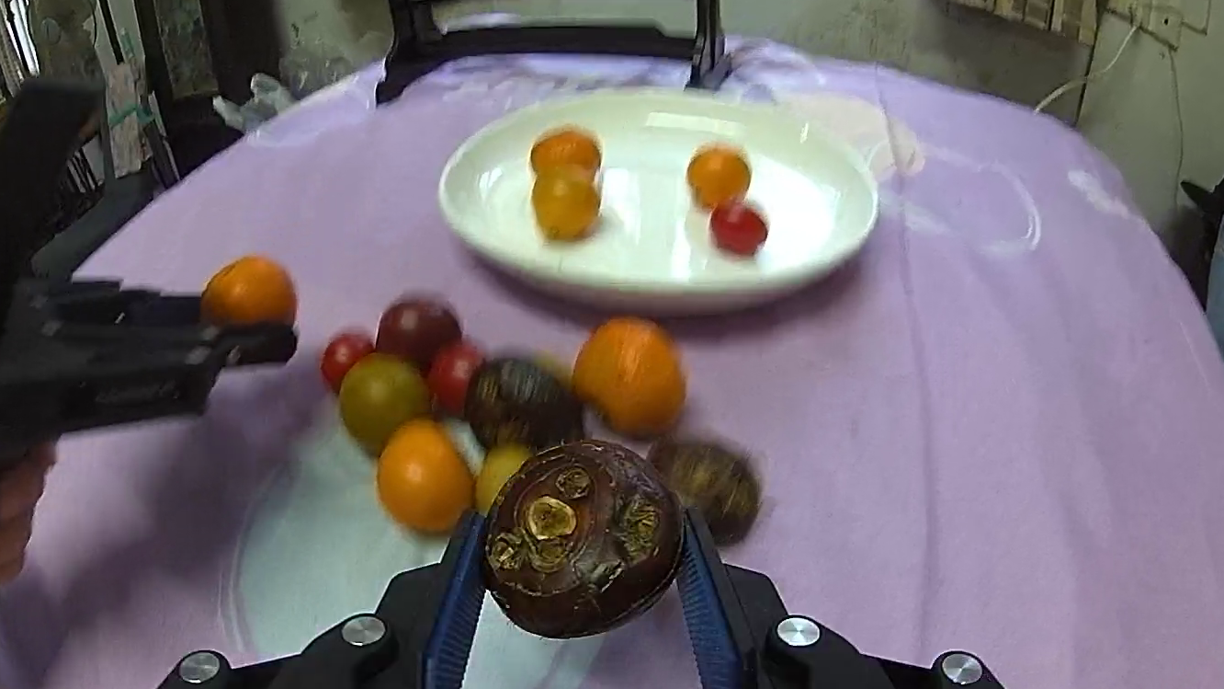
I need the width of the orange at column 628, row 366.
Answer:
4.4 centimetres
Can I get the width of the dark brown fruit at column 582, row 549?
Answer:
3.9 centimetres
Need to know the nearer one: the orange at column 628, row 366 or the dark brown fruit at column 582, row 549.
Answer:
The dark brown fruit
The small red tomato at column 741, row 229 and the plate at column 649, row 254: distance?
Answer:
5.1 centimetres
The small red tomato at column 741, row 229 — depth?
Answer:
27.1 centimetres
